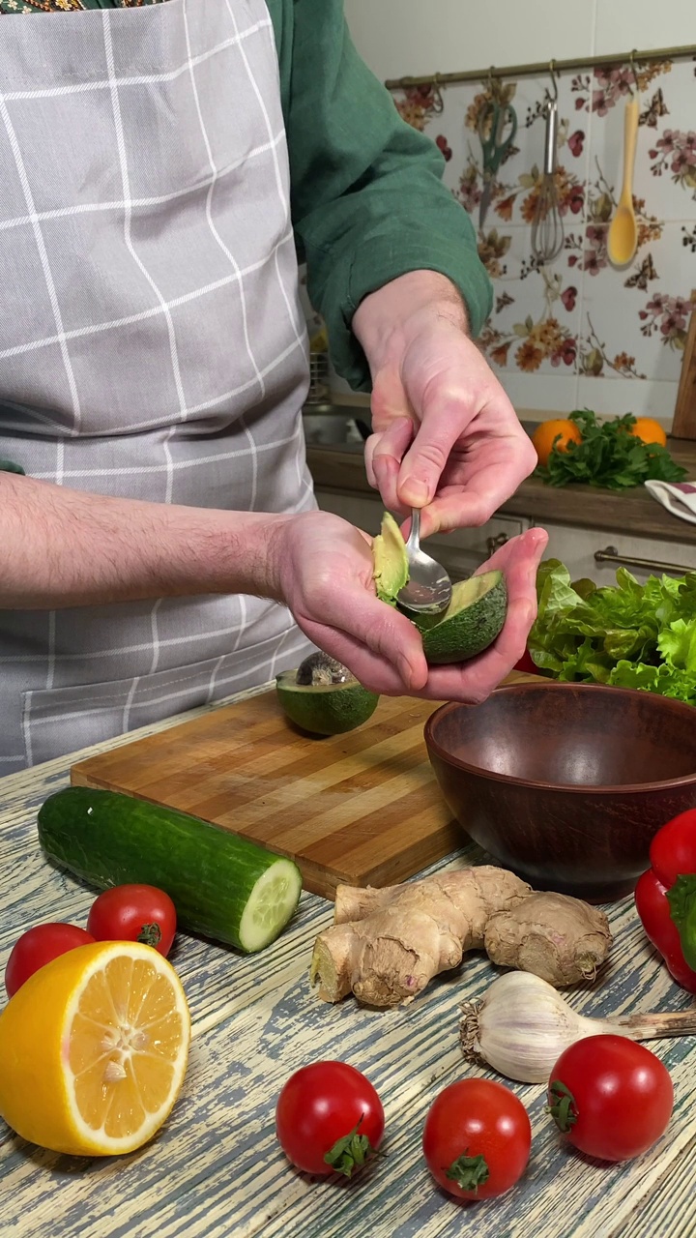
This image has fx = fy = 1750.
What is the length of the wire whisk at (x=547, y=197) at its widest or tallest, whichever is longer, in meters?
0.21

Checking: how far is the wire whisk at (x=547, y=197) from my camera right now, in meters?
2.17

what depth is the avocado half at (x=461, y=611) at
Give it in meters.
1.06

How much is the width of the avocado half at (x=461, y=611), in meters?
0.06

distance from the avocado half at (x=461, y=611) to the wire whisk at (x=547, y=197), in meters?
1.24

